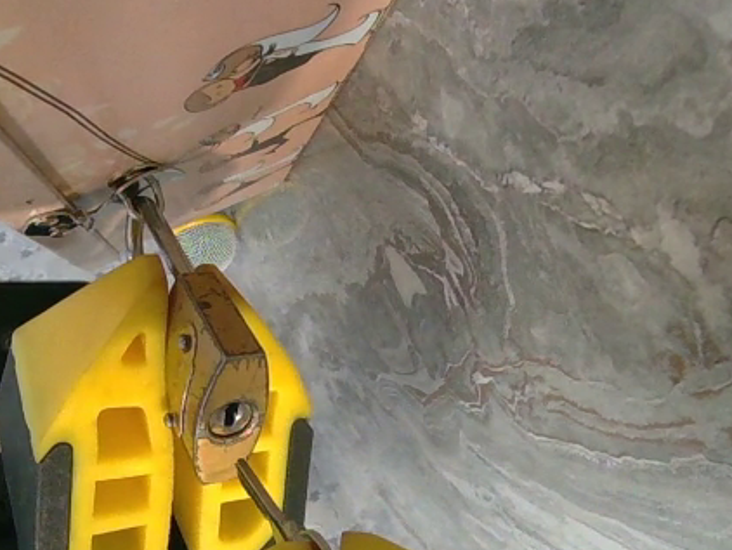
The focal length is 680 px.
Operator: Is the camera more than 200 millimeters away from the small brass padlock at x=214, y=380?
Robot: no
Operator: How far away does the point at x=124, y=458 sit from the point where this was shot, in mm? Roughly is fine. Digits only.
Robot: 123
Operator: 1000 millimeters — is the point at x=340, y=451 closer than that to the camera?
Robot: yes
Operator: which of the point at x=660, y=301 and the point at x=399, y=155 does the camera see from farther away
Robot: point at x=399, y=155
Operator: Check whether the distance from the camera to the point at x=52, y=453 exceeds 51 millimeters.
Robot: yes
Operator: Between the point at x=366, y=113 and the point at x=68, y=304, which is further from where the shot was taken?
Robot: point at x=366, y=113
